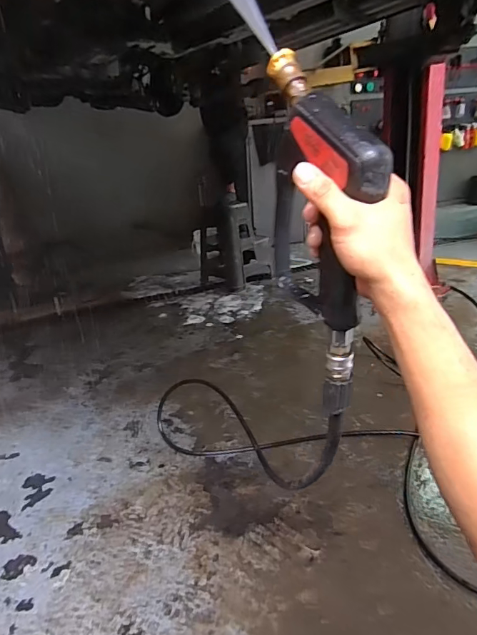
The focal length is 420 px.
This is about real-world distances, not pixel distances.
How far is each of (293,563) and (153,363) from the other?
1.182 meters

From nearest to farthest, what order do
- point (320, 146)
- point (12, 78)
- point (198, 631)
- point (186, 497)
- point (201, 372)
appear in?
1. point (320, 146)
2. point (198, 631)
3. point (186, 497)
4. point (12, 78)
5. point (201, 372)

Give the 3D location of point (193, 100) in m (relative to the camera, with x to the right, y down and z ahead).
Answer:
(-0.220, -1.057, 2.063)

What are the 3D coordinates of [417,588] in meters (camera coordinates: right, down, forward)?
(0.416, 0.630, 0.986)

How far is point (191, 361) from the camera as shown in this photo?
6.674 feet

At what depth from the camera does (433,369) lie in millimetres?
330

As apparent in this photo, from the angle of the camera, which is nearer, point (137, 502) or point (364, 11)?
point (137, 502)

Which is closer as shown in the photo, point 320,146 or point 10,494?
point 320,146

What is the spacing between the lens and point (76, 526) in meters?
1.244

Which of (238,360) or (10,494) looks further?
(238,360)

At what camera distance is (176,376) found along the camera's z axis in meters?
1.939

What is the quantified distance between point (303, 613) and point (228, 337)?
1456 millimetres

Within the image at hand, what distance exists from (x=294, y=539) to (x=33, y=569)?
69.5cm

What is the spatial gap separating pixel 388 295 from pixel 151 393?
5.336 ft

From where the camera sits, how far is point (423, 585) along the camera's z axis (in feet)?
3.262

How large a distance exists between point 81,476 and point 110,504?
0.178 metres

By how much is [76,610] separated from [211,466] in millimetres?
536

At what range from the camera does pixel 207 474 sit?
138.2 centimetres

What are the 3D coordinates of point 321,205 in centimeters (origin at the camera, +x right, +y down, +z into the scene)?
(6.6, -8.9, 33.7)

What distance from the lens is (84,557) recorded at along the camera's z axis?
1141 millimetres

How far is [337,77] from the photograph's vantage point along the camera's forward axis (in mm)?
2136

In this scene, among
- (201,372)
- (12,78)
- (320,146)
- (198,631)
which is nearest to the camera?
(320,146)

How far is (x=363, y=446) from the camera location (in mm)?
1427
